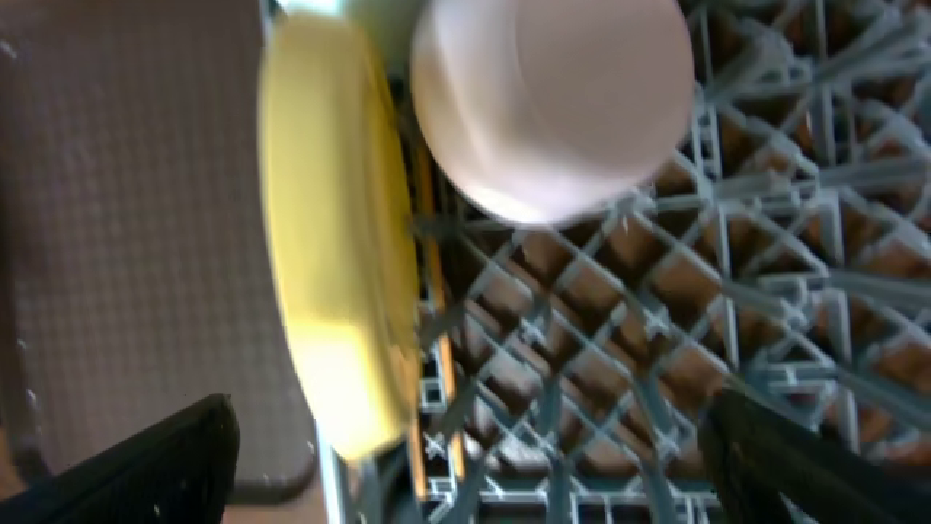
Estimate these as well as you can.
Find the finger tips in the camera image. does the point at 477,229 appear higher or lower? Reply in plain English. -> In the camera image, the point at 477,229 appears higher than the finger tips.
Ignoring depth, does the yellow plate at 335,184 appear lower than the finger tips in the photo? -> No.
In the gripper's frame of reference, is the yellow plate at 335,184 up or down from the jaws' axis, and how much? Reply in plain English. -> In the tool frame, the vertical correction needed to align with the yellow plate at 335,184 is 3.5 cm up.
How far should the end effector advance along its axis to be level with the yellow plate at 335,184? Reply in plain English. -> The gripper's remaining advance to be level with the yellow plate at 335,184 is 6.0 cm.
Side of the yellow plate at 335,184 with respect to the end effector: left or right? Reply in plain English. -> For alignment with the yellow plate at 335,184, the direction of travel is left.
